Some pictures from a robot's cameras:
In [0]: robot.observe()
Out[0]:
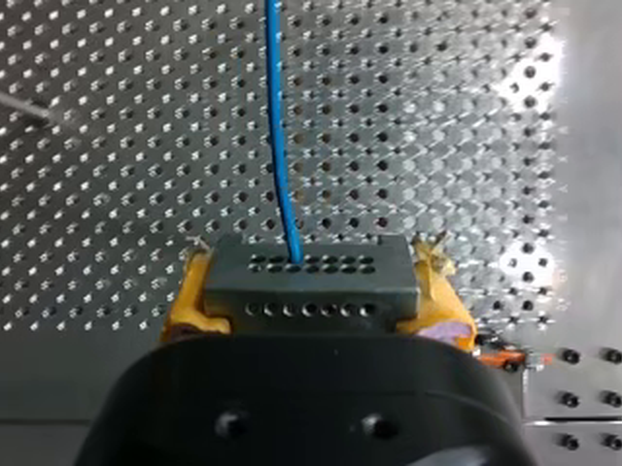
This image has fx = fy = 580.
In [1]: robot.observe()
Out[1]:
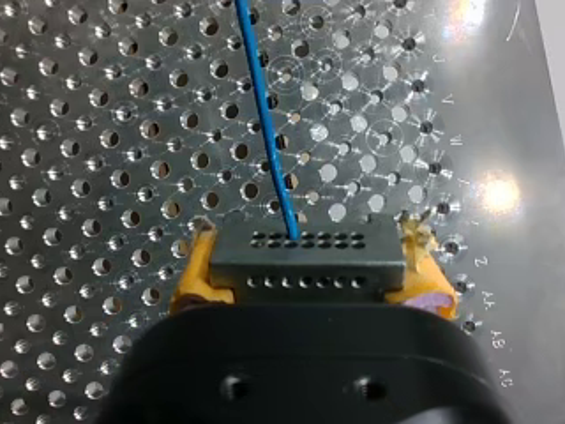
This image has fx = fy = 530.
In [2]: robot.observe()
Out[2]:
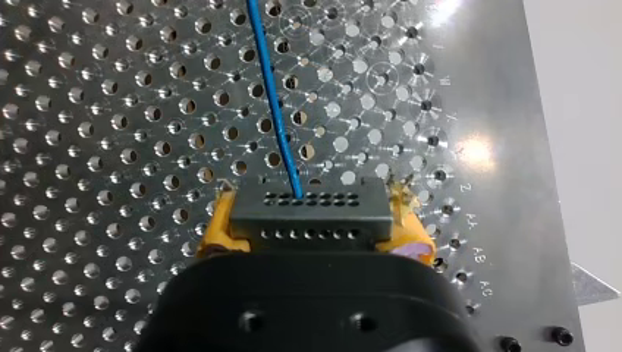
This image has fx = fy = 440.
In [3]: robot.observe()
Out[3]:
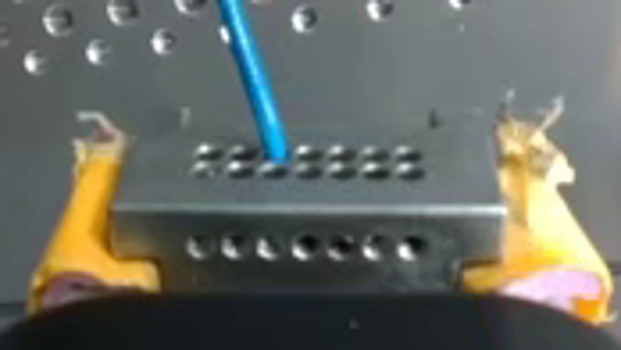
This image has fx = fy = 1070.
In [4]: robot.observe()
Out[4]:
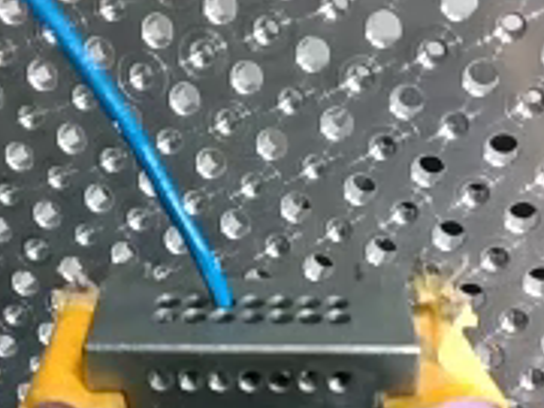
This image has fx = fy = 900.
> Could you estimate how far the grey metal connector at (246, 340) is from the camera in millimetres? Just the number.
123
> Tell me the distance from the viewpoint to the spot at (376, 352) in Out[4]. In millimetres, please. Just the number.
121
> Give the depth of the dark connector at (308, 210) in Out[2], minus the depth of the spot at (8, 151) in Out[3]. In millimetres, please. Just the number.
-187
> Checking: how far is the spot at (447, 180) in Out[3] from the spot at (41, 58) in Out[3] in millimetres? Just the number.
200
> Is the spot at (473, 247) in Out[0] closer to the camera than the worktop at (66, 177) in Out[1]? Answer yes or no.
no
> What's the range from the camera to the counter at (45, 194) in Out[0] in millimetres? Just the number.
420
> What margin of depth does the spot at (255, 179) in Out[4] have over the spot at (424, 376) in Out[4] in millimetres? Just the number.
139
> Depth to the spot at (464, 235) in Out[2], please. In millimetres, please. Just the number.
252
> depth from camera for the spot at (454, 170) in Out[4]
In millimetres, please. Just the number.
249
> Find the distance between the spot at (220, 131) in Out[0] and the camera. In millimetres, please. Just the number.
412
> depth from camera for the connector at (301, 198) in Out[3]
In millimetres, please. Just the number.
116
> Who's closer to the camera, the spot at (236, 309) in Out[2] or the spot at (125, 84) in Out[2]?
spot at (236, 309) in Out[2]
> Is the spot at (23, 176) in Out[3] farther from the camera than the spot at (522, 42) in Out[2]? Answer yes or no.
yes
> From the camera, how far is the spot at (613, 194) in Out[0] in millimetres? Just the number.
401
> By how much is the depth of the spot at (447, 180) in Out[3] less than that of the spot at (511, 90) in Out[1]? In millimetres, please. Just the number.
130
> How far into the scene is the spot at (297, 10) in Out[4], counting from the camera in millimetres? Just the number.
244
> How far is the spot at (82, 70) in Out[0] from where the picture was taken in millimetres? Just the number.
417
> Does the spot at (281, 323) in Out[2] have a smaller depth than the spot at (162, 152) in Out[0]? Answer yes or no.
yes
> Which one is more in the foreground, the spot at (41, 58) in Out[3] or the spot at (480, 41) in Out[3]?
spot at (480, 41) in Out[3]
